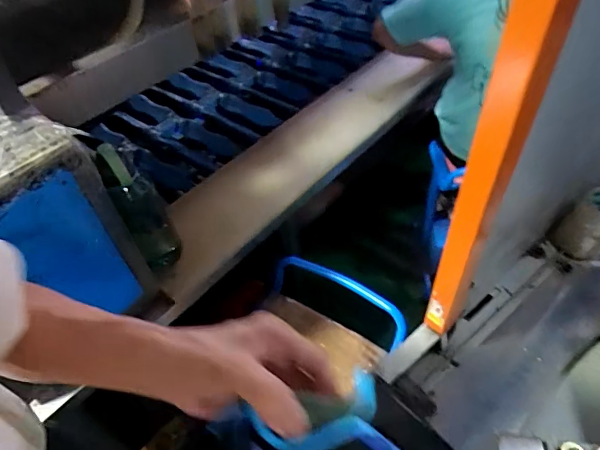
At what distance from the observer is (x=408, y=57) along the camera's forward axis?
61.29 inches

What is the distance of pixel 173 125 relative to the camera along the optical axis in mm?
1609

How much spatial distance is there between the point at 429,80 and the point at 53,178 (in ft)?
3.990

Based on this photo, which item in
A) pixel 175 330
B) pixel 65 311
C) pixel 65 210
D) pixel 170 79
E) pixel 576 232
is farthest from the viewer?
pixel 170 79

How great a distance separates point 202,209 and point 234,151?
0.437 m

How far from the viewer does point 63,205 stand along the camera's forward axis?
2.180 feet

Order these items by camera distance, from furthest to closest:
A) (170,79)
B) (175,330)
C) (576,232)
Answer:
(170,79) > (576,232) > (175,330)

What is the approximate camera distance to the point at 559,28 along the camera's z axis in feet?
1.133

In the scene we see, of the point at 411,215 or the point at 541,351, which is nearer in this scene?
the point at 541,351

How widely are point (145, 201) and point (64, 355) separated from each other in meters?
0.582

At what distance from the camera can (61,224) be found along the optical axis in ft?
2.270

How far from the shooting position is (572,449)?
41.3 centimetres

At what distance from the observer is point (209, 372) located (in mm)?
289

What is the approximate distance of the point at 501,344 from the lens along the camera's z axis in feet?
2.433

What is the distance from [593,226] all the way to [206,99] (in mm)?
1499

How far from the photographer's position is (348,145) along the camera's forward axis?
52.49 inches

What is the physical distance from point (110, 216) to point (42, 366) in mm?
443

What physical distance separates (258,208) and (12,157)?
0.710m

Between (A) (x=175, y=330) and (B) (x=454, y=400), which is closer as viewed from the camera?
(A) (x=175, y=330)

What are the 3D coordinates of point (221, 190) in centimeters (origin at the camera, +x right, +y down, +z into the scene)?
(-23.3, -10.4, 127.6)

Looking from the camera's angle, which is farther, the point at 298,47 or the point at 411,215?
the point at 298,47

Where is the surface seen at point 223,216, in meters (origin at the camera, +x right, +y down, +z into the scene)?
(-0.229, -0.027, 1.280)

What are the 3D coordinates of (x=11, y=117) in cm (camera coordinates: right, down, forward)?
(-46.0, -17.1, 68.1)
